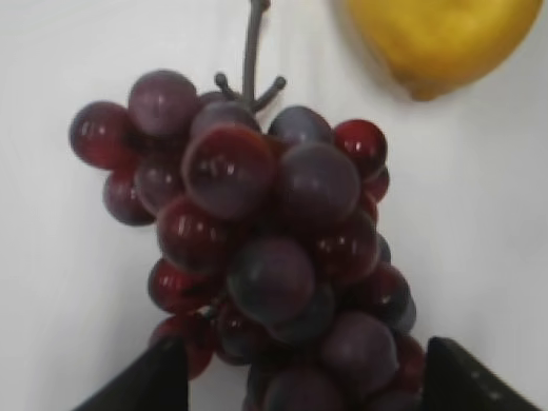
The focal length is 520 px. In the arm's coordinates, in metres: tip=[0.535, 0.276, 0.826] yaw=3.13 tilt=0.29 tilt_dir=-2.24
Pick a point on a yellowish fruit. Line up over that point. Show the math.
Yellowish fruit: pixel (437, 46)
Where the gripper would land: (303, 372)
Offset right in the image: about 0.039 m
Offset up in the image: about 0.078 m
Image right, in the arm's axes = (cos(yaw), sin(yaw)) = (cos(3.13), sin(3.13)) = (-1.000, 0.012)
Image up, in the arm's axes = (-sin(yaw), cos(yaw)) = (-0.012, -1.000)
Move = offset right * image right + offset up * image up = 0.039 * (-1.000, 0.012) + 0.078 * (-0.012, -1.000) = (-0.040, -0.078) m
Goal = tip + move = (0.535, 0.276) + (-0.040, -0.078) = (0.495, 0.198) m
Distance to move = sqrt((-0.040)^2 + (-0.078)^2) = 0.088 m
Already lined up (within 0.02 m)? 0.088 >= 0.02, so no
